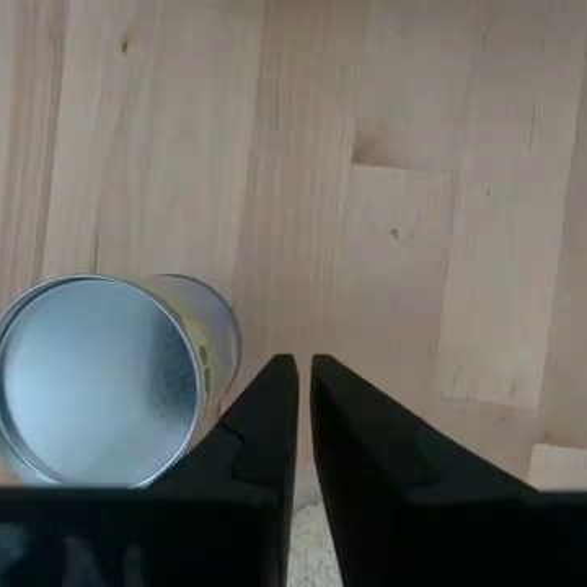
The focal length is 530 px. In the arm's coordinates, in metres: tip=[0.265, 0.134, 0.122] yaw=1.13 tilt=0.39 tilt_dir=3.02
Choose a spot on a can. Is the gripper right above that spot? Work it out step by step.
Can: at (111, 356)
Spot straight below the gripper: (319, 336)
Error right in the image ≈ -0.059 m
Error up in the image ≈ 0.000 m
Image right, in the arm's axes = (cos(yaw), sin(yaw)) = (cos(1.13), sin(1.13)) = (0.427, 0.904)
Image up, in the arm's axes = (-sin(yaw), cos(yaw)) = (-0.904, 0.427)
Move = error right × image right + error up × image up = -0.059 × (0.427, 0.904) + 0.000 × (-0.904, 0.427) = (-0.025, -0.053) m
Target = tip + move = (0.265, 0.134) + (-0.025, -0.053) = (0.240, 0.081) m
Length of the move = √((-0.025)² + (-0.053)²) = 0.059 m
Lined up (within 0.02 m)? 0.059 ≥ 0.02, so no
